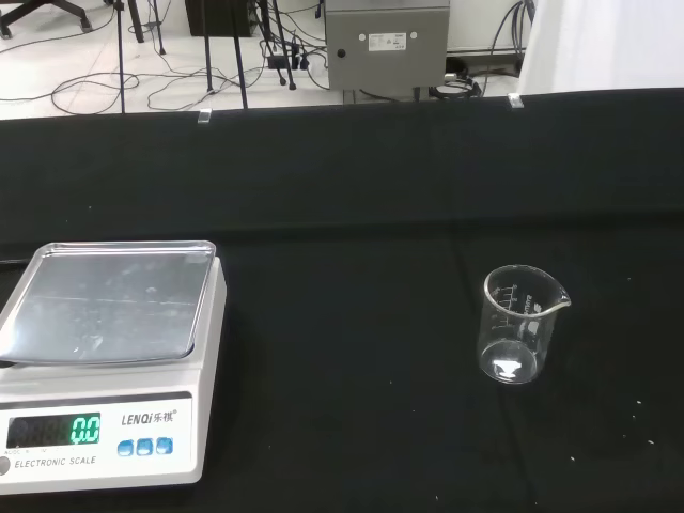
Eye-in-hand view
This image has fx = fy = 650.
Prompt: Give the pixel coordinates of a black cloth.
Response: x=353, y=321

